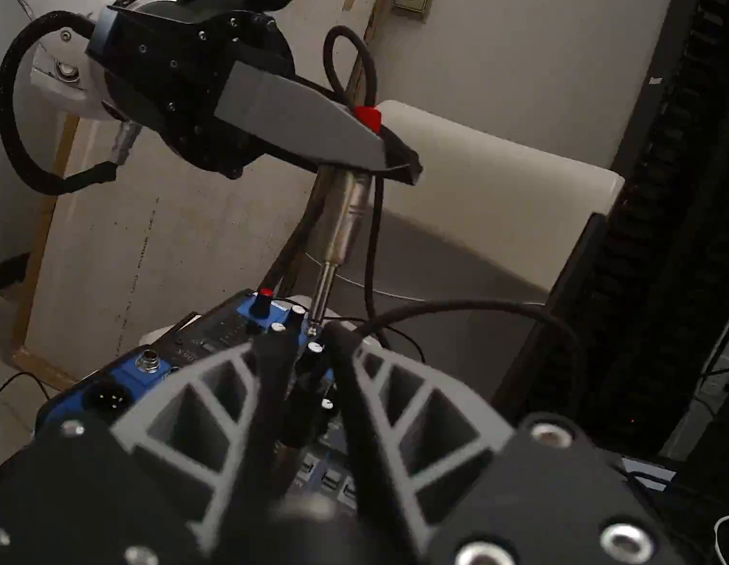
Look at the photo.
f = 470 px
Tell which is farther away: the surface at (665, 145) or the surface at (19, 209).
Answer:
The surface at (19, 209).
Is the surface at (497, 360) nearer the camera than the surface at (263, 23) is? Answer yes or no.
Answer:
No.
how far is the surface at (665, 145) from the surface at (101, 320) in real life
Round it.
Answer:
129 cm.
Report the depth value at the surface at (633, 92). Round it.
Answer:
95 cm.
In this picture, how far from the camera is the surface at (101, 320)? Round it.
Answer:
106 cm.
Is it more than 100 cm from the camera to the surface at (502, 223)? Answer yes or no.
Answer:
No.
